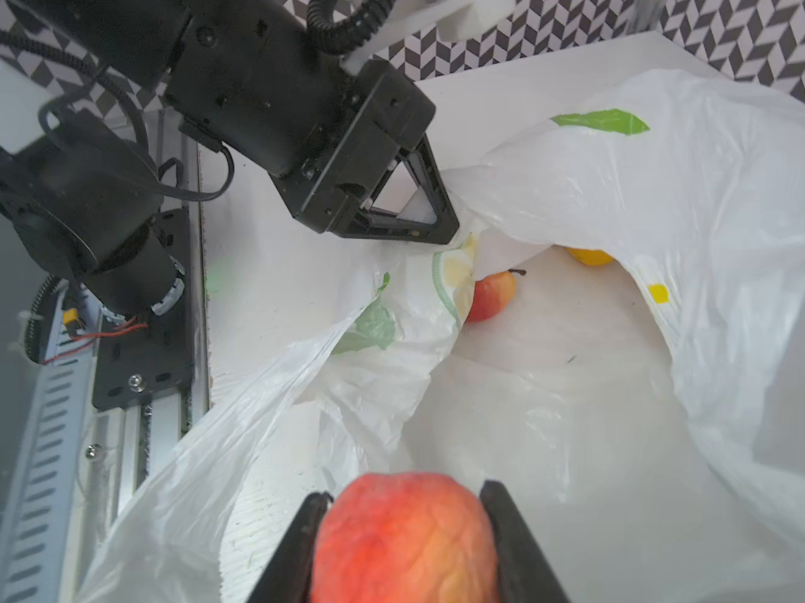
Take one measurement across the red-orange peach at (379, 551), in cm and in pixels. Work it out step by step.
Actual span: about 3.1 cm
Endpoints: (315, 551), (495, 551)
Apparent span = 495 - 315 = 180 px
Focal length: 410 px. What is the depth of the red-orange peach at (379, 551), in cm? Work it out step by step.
Distance = focal length * actual span / apparent span = 410 * 3.1 / 180 = 7.1 cm
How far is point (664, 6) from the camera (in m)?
0.656
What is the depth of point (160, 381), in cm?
31.1
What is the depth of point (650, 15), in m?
0.669
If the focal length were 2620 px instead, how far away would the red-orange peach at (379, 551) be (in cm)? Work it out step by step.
Distance = focal length * actual span / apparent span = 2620 * 3.1 / 180 = 45.1 cm
